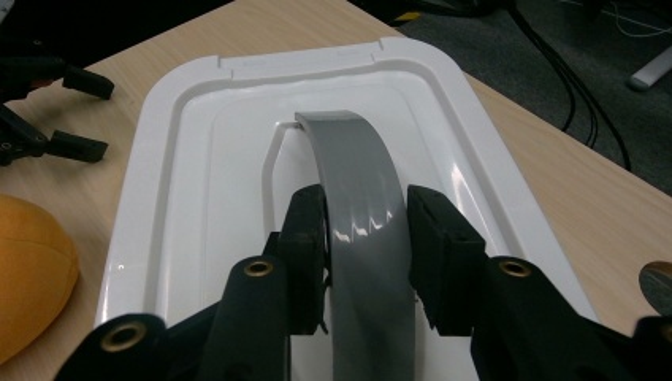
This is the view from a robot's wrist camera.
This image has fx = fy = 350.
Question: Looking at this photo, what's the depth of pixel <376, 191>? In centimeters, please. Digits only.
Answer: 11.8

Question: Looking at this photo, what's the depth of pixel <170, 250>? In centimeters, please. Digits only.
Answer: 23.5

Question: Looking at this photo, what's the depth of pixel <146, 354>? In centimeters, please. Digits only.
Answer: 5.5

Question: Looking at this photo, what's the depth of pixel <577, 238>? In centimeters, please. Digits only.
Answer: 27.9

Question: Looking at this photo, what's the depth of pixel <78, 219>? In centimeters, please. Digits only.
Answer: 28.8

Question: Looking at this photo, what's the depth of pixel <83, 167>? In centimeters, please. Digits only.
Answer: 31.6

